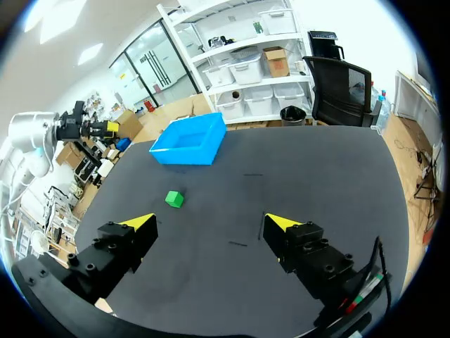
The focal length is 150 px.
From the image, the width of the green cube at (174, 199) is estimated at 46 mm.
The z-distance from the camera to the green cube at (174, 199) is 339 mm.
